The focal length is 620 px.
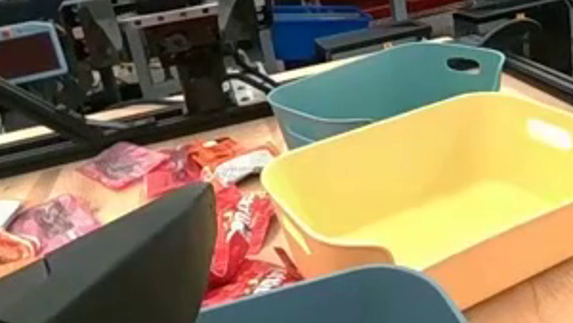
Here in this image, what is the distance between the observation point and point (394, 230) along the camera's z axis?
462mm

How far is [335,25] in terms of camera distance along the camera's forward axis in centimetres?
291.3

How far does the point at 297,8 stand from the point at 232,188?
2937 mm

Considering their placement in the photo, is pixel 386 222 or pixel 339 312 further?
pixel 386 222

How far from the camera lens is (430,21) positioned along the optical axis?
334.8 cm

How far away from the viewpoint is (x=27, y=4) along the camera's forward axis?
2687 millimetres

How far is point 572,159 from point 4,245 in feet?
1.48

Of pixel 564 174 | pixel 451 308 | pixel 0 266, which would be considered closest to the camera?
pixel 451 308

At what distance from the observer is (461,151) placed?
0.48 metres

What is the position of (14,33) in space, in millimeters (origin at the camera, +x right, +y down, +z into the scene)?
(-1096, -527, 2624)

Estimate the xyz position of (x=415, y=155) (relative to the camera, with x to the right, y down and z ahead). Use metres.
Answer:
(0.099, -0.005, 0.468)

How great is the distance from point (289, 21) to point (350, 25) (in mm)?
300

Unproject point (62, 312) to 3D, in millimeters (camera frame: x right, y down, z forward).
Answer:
(-22, 15, 67)

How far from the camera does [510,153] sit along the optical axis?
46.3cm

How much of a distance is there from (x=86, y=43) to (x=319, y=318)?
0.41 m

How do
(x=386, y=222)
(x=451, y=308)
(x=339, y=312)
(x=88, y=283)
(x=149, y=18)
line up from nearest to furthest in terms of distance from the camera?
(x=88, y=283) → (x=451, y=308) → (x=339, y=312) → (x=386, y=222) → (x=149, y=18)

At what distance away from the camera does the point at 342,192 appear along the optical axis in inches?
17.88

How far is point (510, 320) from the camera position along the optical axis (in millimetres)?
354

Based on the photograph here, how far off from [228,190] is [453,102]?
0.727 ft

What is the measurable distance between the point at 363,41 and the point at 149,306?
2433mm

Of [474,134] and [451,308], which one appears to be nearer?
[451,308]

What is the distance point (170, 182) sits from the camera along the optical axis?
0.63m

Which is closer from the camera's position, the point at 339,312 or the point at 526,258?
the point at 339,312
